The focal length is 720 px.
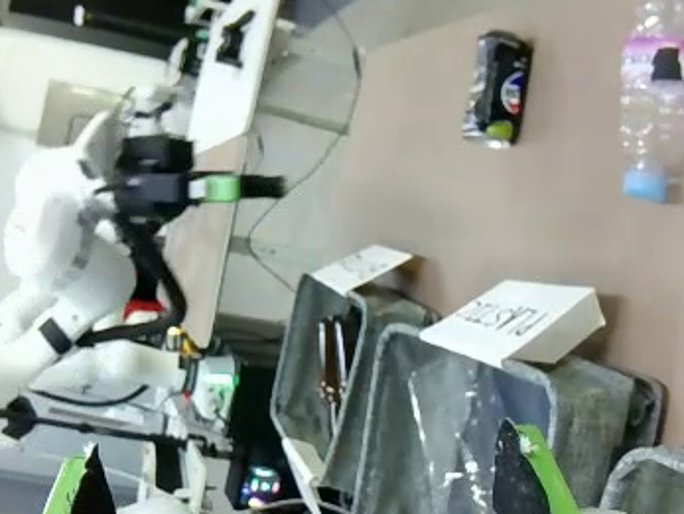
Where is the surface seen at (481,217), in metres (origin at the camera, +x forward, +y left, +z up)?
(0.733, -0.145, 0.041)

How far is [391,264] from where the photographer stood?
0.83 metres

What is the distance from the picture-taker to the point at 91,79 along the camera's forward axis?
14.931ft

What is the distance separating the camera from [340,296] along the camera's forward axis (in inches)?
34.76

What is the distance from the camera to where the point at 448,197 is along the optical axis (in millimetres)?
805

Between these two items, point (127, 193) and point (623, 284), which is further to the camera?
point (127, 193)

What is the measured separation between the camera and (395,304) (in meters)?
0.79

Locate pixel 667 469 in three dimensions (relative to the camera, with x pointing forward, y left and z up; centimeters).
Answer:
(36.7, -18.7, -11.8)

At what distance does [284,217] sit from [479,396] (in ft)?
7.26

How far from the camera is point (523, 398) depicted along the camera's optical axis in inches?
22.61

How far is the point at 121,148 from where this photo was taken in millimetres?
770

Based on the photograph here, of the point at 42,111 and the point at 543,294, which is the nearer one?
the point at 543,294

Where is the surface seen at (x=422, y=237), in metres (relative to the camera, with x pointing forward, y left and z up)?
(0.842, -0.096, 0.024)

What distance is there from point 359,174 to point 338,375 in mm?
347

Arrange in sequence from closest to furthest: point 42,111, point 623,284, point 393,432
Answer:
point 623,284, point 393,432, point 42,111

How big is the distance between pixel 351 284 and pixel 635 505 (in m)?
0.50

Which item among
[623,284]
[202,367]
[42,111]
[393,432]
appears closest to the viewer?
[623,284]

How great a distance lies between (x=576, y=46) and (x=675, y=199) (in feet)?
0.67

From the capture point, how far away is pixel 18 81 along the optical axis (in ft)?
14.52

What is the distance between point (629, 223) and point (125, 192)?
19.95 inches

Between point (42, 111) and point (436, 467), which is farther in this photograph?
point (42, 111)

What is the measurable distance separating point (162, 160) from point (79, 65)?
4251 millimetres

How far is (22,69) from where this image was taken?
4.42m
